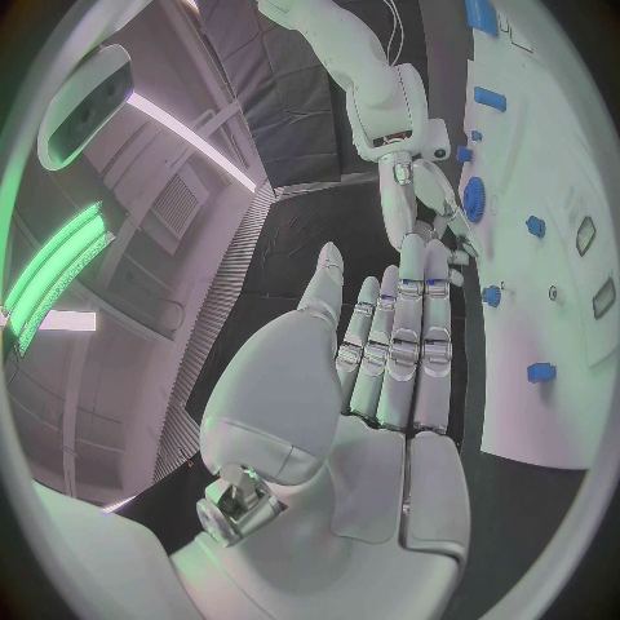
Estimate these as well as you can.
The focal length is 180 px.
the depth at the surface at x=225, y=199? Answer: 2.037 metres
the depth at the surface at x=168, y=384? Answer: 1.328 metres
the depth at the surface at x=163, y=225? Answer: 1.525 metres
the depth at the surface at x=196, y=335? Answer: 1.431 metres
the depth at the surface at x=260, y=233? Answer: 1.433 metres
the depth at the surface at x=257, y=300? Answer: 1.145 metres
